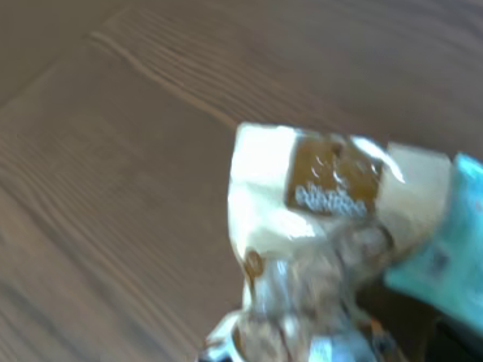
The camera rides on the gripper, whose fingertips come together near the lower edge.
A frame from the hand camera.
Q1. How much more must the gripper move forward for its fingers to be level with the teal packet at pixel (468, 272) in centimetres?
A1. 17.2 cm

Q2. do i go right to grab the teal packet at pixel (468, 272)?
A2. yes

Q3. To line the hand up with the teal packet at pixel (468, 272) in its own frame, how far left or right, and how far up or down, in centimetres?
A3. right by 19.9 cm, down by 10.4 cm

